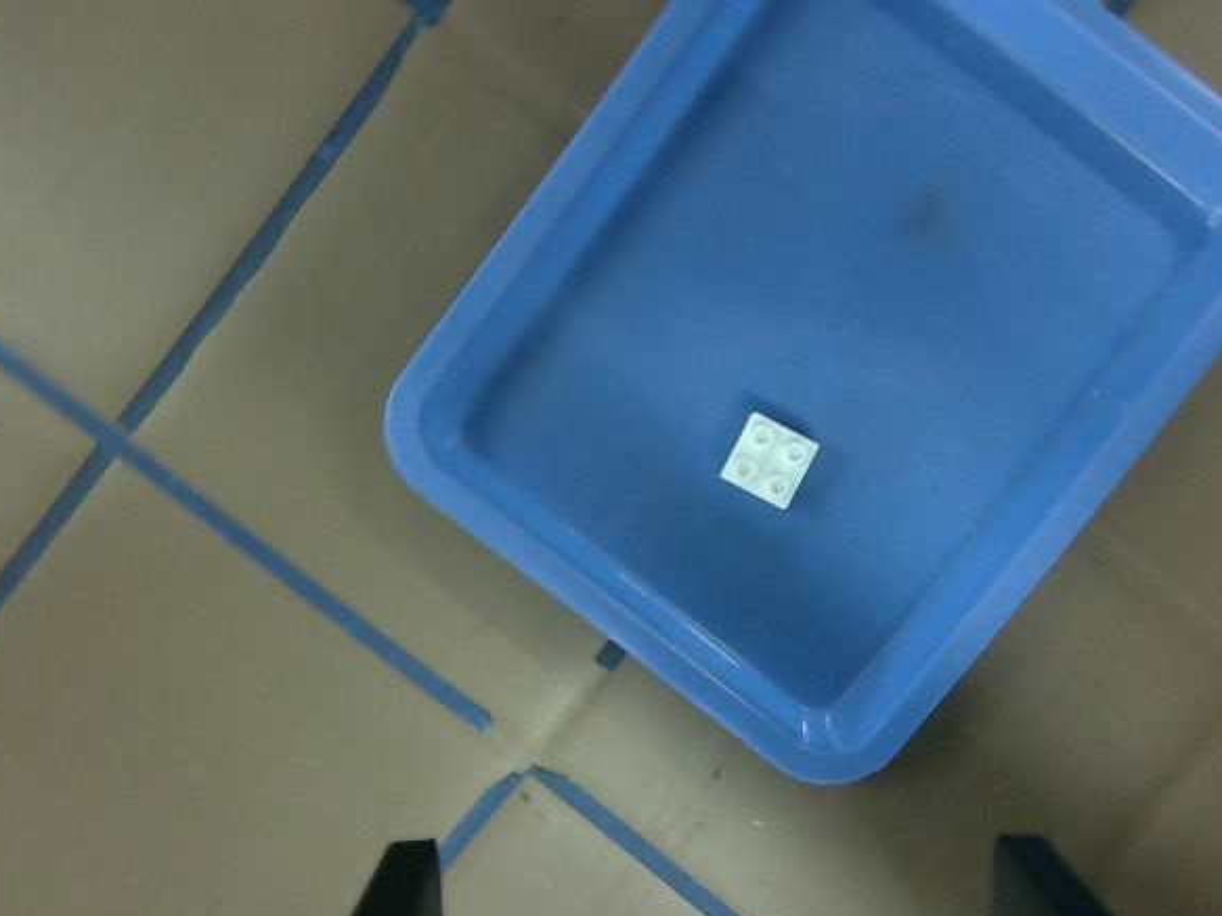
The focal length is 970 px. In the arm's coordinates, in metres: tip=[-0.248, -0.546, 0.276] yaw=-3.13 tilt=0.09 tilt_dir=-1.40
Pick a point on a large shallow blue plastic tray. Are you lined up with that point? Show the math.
Large shallow blue plastic tray: at (950, 235)
Spot straight below the gripper: (689, 621)
Offset right in the picture ≈ 0.118 m
Offset up in the picture ≈ 0.170 m
Picture right, in the arm's axes = (cos(yaw), sin(yaw)) = (cos(-3.13), sin(-3.13)) = (-1.000, -0.012)
Picture up, in the arm's axes = (-sin(yaw), cos(yaw)) = (0.012, -1.000)
Move = offset right × picture right + offset up × picture up = 0.118 × (-1.000, -0.012) + 0.170 × (0.012, -1.000) = (-0.116, -0.171) m
New position = tip + move = (-0.248, -0.546) + (-0.116, -0.171) = (-0.364, -0.717) m
Distance to move = √((-0.116)² + (-0.171)²) = 0.207 m
Lined up (within 0.02 m)? 0.207 ≥ 0.02, so no
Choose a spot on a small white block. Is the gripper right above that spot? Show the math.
Small white block: at (770, 460)
Spot straight below the gripper: (689, 621)
Offset right in the picture ≈ 0.036 m
Offset up in the picture ≈ 0.072 m
Picture right, in the arm's axes = (cos(yaw), sin(yaw)) = (cos(-3.13), sin(-3.13)) = (-1.000, -0.012)
Picture up, in the arm's axes = (-sin(yaw), cos(yaw)) = (0.012, -1.000)
Move = offset right × picture right + offset up × picture up = 0.036 × (-1.000, -0.012) + 0.072 × (0.012, -1.000) = (-0.035, -0.072) m
New position = tip + move = (-0.248, -0.546) + (-0.035, -0.072) = (-0.283, -0.618) m
Distance to move = √((-0.035)² + (-0.072)²) = 0.080 m
Lined up (within 0.02 m)? 0.080 ≥ 0.02, so no
